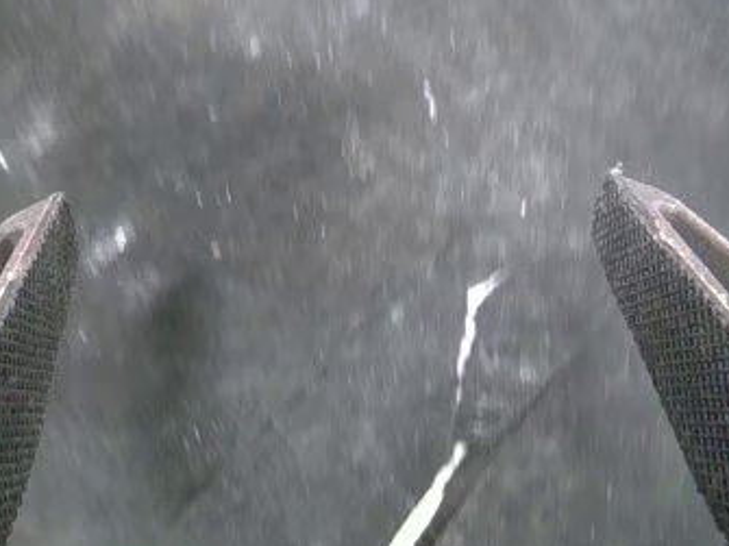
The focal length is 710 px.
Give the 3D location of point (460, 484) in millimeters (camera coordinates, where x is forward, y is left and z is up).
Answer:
(202, -26, -58)

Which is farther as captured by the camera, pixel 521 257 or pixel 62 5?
pixel 521 257

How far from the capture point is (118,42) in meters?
0.182

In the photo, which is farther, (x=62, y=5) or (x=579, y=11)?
(x=579, y=11)

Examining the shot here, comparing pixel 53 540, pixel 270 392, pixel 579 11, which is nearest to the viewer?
pixel 53 540

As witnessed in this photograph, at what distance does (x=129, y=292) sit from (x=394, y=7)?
0.119 meters

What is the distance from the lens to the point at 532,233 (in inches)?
8.75

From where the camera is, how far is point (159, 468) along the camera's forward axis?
17.1 centimetres

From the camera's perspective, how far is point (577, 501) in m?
0.216

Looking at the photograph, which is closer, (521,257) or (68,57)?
(68,57)

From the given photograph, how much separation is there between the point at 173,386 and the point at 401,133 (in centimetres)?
9.8

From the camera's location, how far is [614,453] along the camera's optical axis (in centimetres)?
22.3

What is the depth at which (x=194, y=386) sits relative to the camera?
177mm

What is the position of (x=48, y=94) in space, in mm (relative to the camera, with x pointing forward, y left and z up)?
(174, 83, 47)

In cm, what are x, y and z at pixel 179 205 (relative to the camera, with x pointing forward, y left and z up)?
(18.2, 4.9, 1.8)

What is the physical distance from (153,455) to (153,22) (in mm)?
116

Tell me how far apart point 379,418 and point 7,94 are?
13.1 centimetres

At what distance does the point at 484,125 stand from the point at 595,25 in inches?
2.38

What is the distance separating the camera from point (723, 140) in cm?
25.8

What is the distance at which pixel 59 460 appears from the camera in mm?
162

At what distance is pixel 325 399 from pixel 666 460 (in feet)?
0.367

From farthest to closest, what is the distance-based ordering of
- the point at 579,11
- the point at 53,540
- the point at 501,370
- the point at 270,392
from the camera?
the point at 579,11, the point at 501,370, the point at 270,392, the point at 53,540

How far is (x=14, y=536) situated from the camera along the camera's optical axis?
0.513 ft
